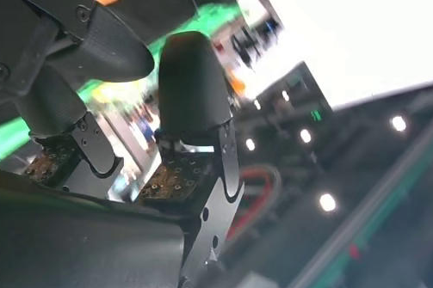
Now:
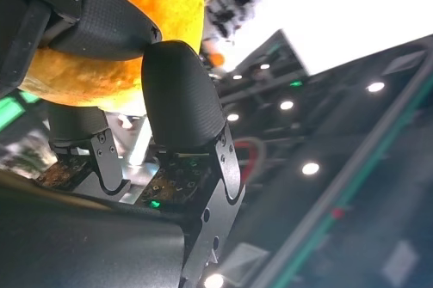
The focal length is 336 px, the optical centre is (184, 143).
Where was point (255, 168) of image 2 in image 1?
[268, 198]
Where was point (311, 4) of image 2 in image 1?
[334, 38]
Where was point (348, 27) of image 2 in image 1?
[370, 63]
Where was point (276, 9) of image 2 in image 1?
[299, 41]
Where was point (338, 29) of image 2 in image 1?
[361, 64]
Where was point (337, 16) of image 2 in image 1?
[360, 51]
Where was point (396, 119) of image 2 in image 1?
[419, 158]
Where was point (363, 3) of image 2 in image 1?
[387, 39]
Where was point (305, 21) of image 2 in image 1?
[327, 54]
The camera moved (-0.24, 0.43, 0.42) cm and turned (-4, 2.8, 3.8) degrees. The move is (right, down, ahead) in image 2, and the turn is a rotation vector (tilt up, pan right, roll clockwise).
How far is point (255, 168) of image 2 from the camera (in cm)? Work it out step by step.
In image 1: (268, 198)
Lens distortion: small
Without the rotation = (268, 198) rotated by (4, -2.8, -3.8) degrees = (253, 169)
Parallax in x = 253 − 255 = -2 px, too small to triangulate
Estimated depth ≈ 443.4 cm
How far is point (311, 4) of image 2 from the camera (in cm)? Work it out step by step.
In image 1: (334, 38)
Lens distortion: small
Without the rotation = (334, 38) rotated by (4, -2.8, -3.8) degrees = (310, 5)
Parallax in x = 310 − 311 = -1 px, too small to triangulate
Estimated depth ≈ 210.4 cm
